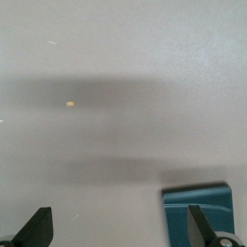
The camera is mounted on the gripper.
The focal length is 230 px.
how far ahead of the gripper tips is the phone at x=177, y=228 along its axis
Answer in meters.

roughly 0.088 m

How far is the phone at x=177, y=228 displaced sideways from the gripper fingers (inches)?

right by 2.3 in

